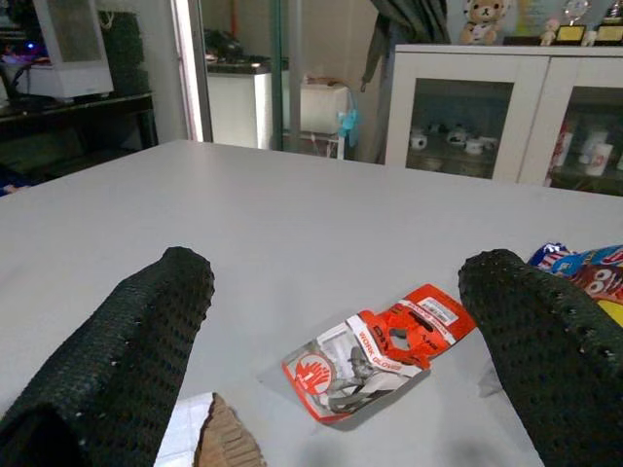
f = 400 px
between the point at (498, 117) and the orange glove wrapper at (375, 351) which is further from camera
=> the point at (498, 117)
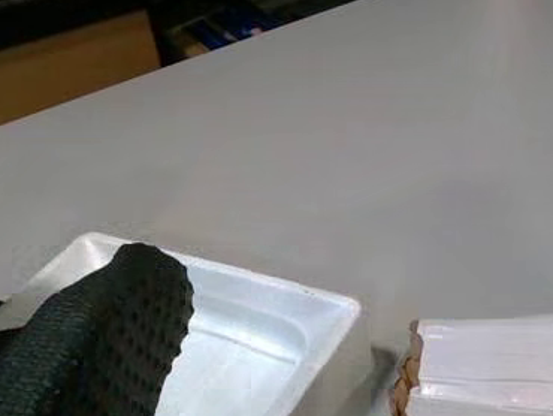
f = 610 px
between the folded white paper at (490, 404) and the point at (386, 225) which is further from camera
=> the point at (386, 225)
